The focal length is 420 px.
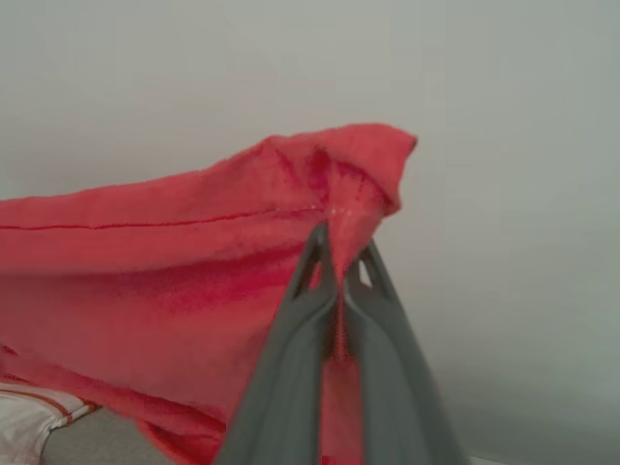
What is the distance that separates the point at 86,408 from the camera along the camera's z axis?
295 mm

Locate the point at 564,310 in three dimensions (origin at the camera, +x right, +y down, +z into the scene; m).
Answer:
(0.193, 0.059, 0.306)

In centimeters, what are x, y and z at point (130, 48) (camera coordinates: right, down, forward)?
(-11.2, -11.5, 25.8)

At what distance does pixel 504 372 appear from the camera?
373 millimetres

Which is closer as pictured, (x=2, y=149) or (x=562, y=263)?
(x=562, y=263)

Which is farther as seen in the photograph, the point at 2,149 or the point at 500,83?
the point at 2,149

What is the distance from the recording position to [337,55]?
0.743 ft

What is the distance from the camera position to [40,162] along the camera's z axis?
34.8 cm

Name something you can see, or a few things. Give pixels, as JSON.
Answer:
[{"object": "garment", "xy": [112, 268]}]

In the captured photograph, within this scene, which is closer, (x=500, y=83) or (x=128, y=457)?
(x=500, y=83)

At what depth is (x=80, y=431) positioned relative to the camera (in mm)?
284

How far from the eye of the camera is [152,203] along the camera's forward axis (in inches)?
5.89

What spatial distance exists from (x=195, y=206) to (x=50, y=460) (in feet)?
0.754

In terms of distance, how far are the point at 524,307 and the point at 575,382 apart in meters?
0.113

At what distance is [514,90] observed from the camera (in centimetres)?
21.3

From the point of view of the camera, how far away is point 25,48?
0.279 meters

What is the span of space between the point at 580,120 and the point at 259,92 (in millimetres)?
184

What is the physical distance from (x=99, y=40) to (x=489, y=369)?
0.401m
